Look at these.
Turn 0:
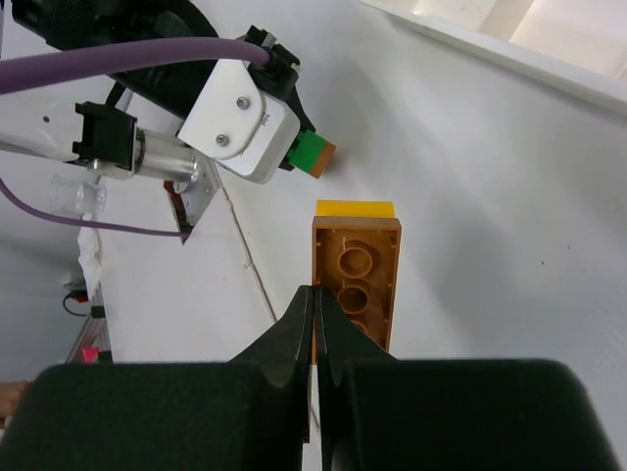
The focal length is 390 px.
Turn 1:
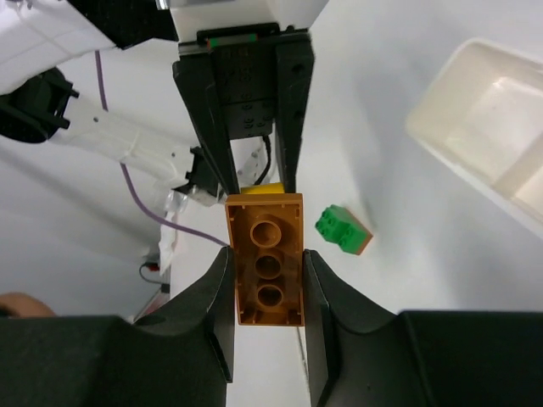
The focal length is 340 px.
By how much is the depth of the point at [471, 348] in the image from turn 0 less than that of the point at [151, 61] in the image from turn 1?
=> 50.7 centimetres
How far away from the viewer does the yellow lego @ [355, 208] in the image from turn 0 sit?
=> 15.0 centimetres
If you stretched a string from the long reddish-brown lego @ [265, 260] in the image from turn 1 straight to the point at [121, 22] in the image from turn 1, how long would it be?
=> 21.7 centimetres
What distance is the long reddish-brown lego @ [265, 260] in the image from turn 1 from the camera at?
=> 14.4 centimetres
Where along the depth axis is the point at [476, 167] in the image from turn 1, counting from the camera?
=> 31.6 centimetres
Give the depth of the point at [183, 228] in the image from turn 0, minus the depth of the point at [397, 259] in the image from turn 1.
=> 20.6 centimetres
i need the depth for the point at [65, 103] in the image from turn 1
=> 42.7 centimetres
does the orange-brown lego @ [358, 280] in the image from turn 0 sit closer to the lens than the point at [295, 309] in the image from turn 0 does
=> no
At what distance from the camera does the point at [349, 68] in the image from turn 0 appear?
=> 36.5 centimetres
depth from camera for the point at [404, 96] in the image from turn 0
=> 31.8 centimetres
